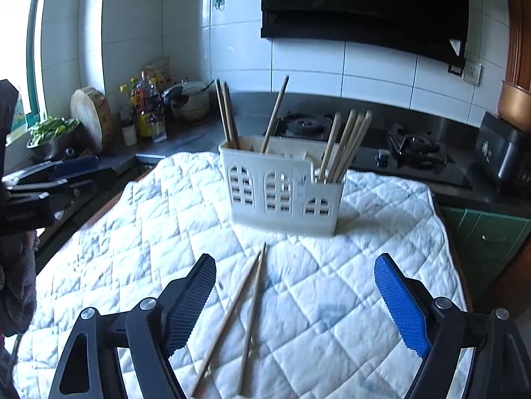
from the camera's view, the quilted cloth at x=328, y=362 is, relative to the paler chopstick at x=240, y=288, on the right.
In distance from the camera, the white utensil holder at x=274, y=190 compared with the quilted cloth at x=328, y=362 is farther.
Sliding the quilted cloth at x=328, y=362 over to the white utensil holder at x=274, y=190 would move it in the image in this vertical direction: up.
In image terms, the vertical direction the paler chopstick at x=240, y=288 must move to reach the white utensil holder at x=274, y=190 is up.
